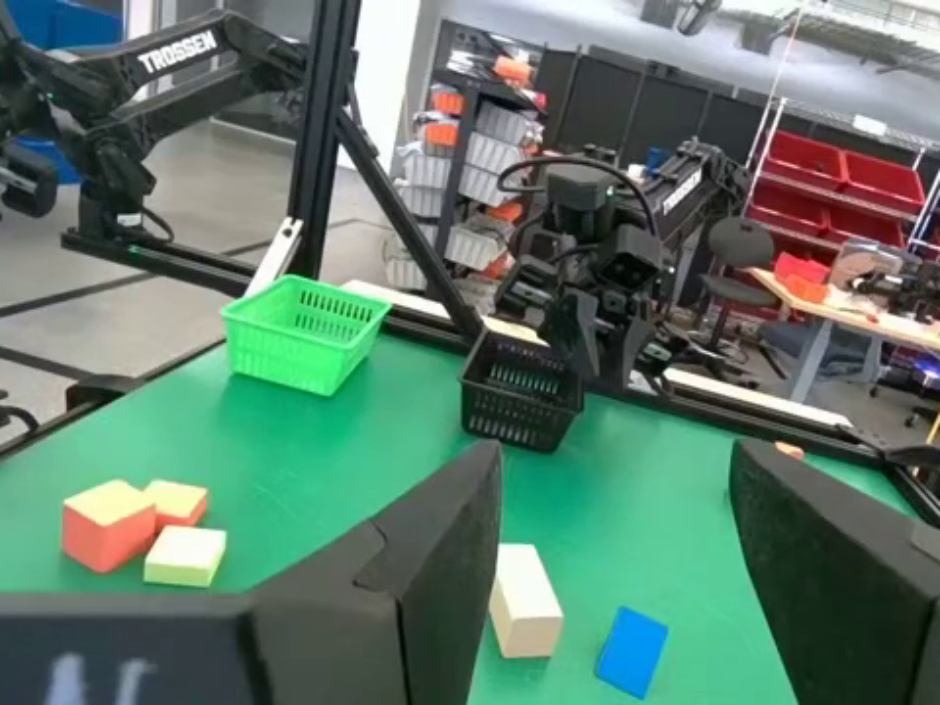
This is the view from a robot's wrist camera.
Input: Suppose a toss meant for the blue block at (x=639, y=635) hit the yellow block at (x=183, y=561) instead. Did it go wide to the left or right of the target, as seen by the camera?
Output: Left.
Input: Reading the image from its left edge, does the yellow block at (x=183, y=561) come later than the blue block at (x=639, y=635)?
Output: No.
